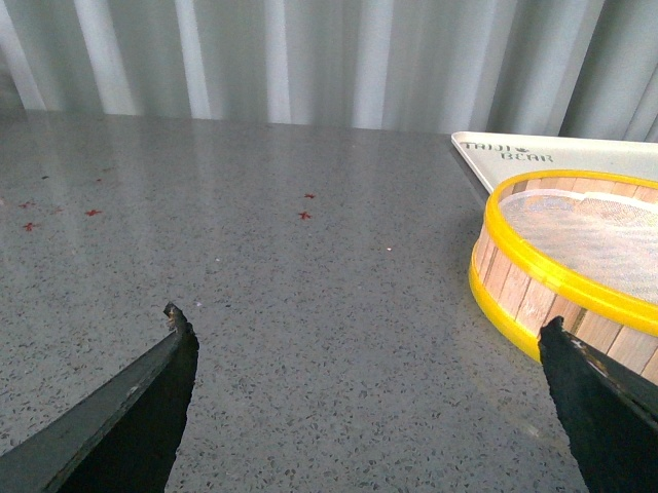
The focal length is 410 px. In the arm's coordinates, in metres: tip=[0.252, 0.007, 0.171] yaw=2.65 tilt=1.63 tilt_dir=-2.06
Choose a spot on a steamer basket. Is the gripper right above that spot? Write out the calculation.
Steamer basket: at (521, 287)
Spot straight below the gripper: below the image
Gap right in the image ≈ 0.116 m
Gap up in the image ≈ 0.140 m
Image right, in the arm's axes = (cos(yaw), sin(yaw)) = (cos(2.65), sin(2.65)) = (-0.882, 0.472)
Image up, in the arm's axes = (-sin(yaw), cos(yaw)) = (-0.472, -0.882)
Move = gap right × image right + gap up × image up = 0.116 × (-0.882, 0.472) + 0.140 × (-0.472, -0.882) = (-0.168, -0.069) m
New position = tip + move = (0.252, 0.007) + (-0.168, -0.069) = (0.084, -0.062) m
Distance to move = √((-0.168)² + (-0.069)²) = 0.182 m
Lined up (within 0.02 m)? 0.182 ≥ 0.02, so no
